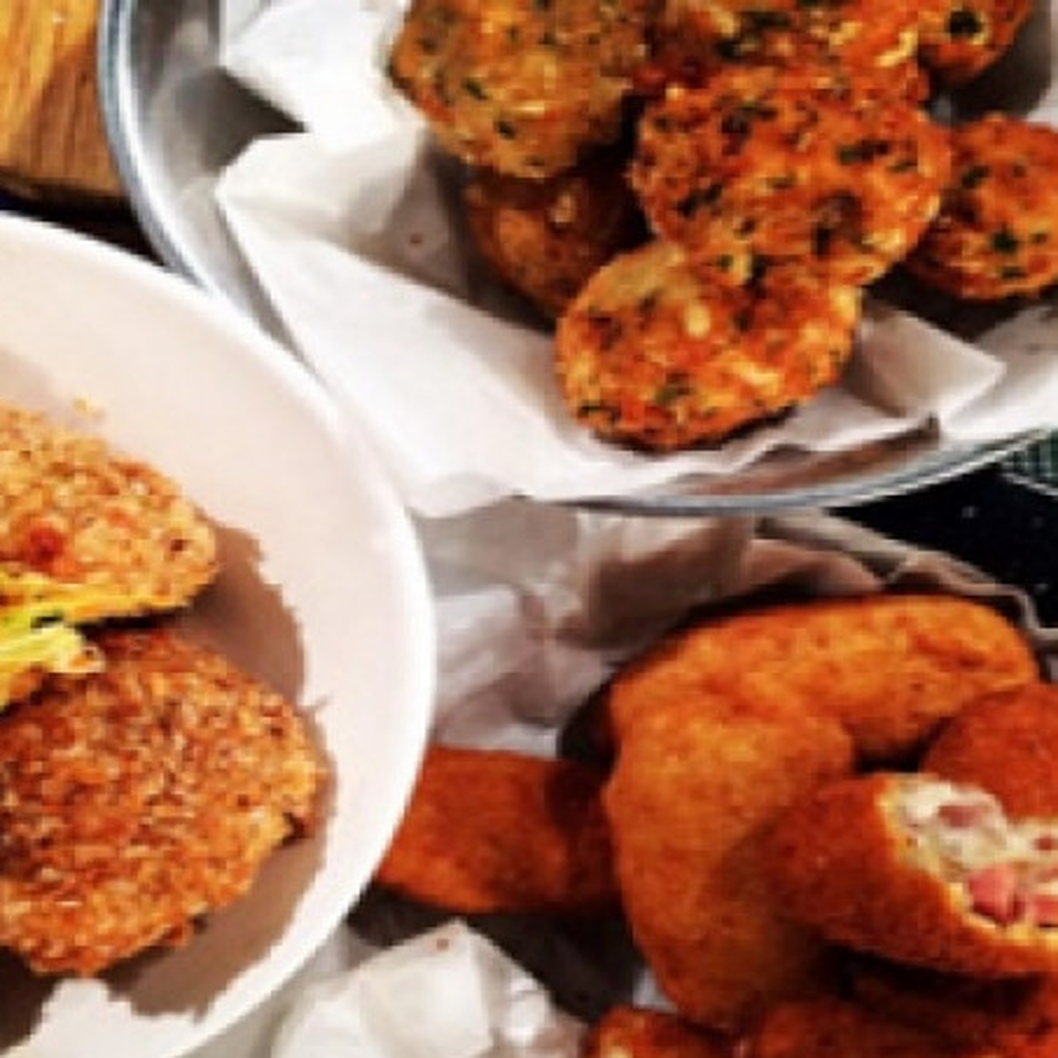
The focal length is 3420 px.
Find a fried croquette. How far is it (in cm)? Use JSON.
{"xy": [839, 664], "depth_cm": 75.9}
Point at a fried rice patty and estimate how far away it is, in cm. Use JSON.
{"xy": [117, 804], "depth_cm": 68.0}
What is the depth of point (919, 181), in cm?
68.8
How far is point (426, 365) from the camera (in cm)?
73.6
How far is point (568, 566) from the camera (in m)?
0.80
